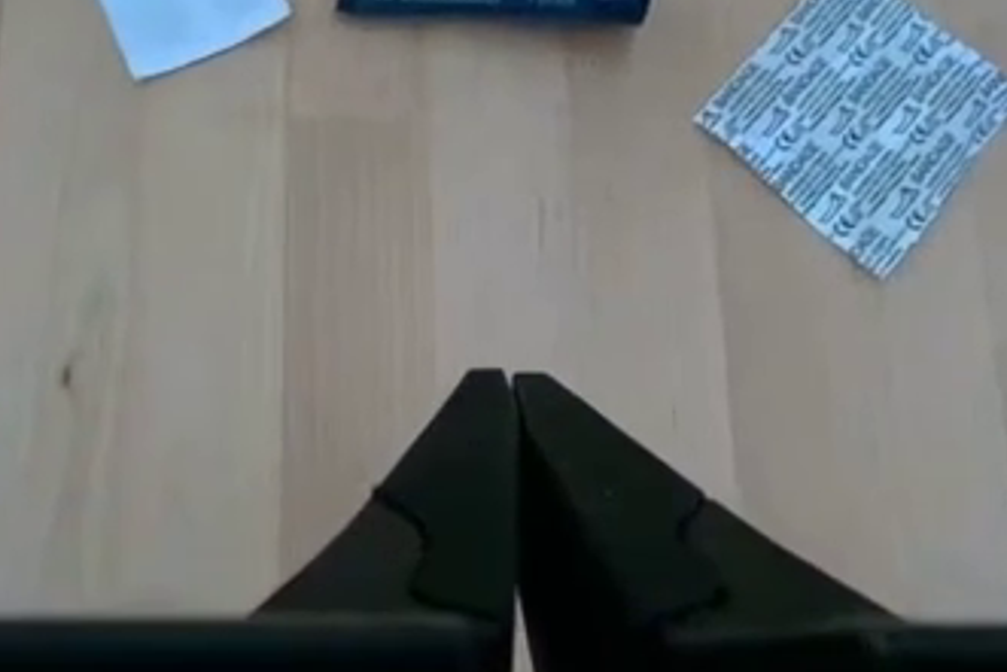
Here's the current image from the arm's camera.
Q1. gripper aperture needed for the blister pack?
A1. ~8.1 centimeters

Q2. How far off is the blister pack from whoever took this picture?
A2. ~34.5 centimeters

